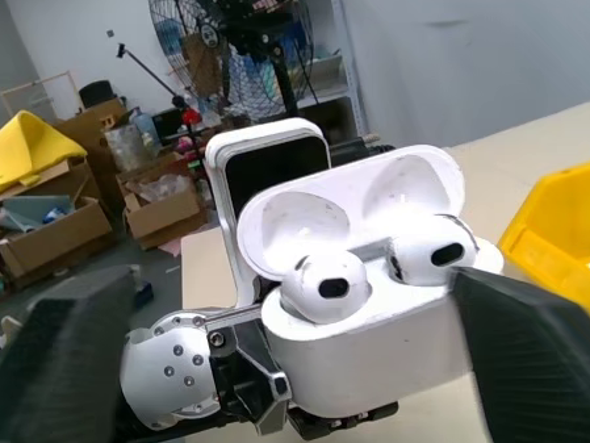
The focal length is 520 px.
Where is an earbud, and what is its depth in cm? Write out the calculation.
Position in the image: (325, 289)
Opposite edges: (281, 299), (367, 277)
Apparent span = √((367 - 281)² + (299 - 277)²) = 89 px
Actual span ≈ 2.7 cm
Depth = focal length · actual span / apparent span = 520 · 2.7 / 89 = 15.8 cm
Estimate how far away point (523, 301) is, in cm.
7.6
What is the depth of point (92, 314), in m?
0.078
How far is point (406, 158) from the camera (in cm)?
15.2
